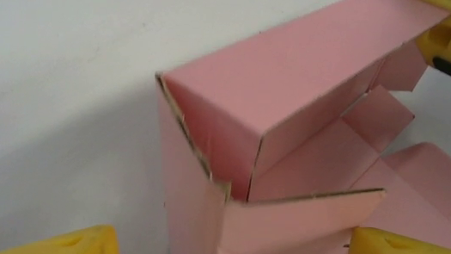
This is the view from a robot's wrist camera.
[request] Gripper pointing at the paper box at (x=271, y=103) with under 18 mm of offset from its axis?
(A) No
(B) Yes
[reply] A
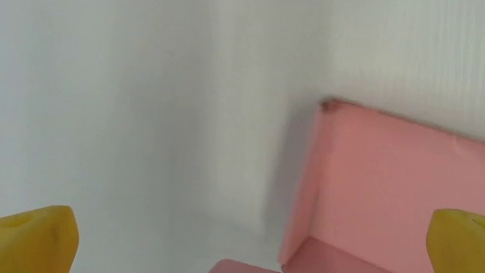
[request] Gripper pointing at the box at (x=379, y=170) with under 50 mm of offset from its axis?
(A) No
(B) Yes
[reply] A
